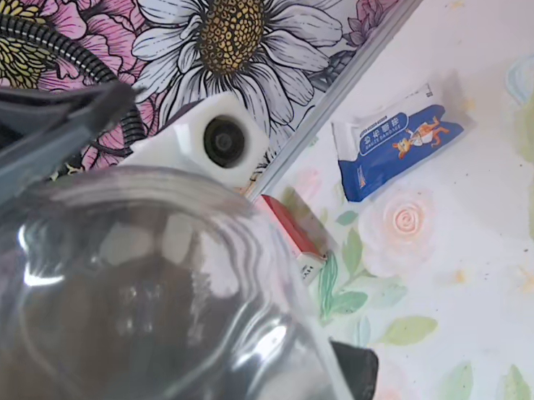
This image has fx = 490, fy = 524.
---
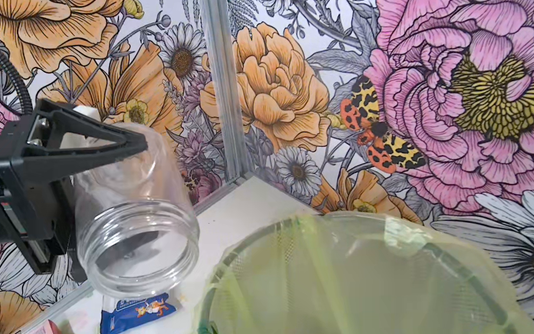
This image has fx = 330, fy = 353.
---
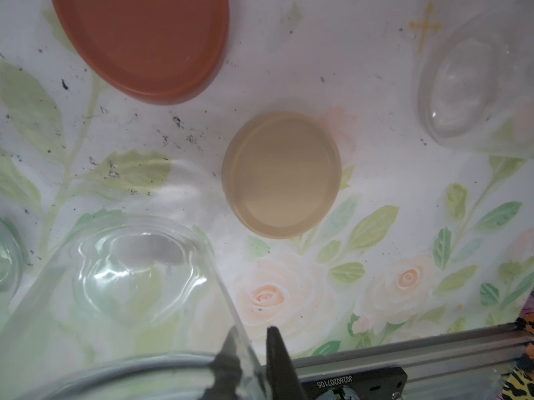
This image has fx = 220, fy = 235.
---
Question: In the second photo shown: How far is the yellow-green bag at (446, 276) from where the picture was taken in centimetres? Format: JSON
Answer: {"value_cm": 31.5}

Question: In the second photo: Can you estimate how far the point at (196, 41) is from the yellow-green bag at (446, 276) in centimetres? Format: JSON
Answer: {"value_cm": 58.1}

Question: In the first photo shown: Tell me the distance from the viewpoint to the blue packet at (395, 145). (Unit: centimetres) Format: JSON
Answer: {"value_cm": 47.6}

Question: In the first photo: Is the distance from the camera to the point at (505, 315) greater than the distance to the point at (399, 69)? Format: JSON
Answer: {"value": false}

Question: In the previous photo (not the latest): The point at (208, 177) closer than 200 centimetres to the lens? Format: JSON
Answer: {"value": true}

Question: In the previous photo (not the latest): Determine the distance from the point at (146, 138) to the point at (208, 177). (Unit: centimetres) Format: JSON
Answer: {"value_cm": 59.2}

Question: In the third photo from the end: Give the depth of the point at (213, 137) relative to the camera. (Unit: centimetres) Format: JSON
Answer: {"value_cm": 23.5}

